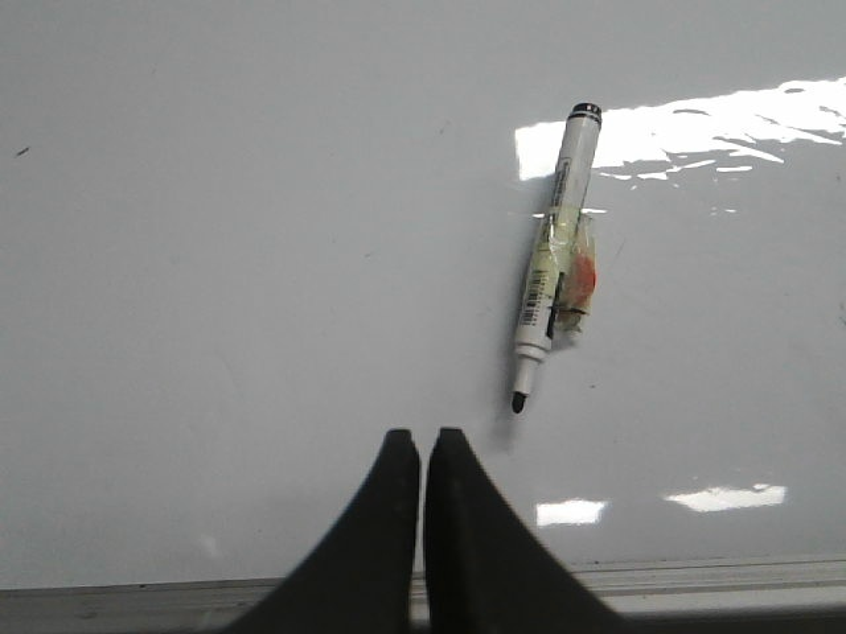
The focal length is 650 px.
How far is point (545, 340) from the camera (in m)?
0.254
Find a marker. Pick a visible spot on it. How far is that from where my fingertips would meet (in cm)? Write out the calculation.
Where the fingertips would meet: pixel (421, 475), depth ≈ 11.6 cm
Marker: pixel (550, 264), depth ≈ 26.2 cm
Ahead = object depth − fingertip depth = 26.2 − 11.6 = 14.6 cm
Right of the fingertips ≈ 5.1 cm
Down from the fingertips ≈ -4.3 cm
Distance = √(ahead² + right² + down²) = √(14.6² + 5.1² + (-4.3)²) = 16.1 cm
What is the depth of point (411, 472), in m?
0.095
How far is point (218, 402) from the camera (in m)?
0.278
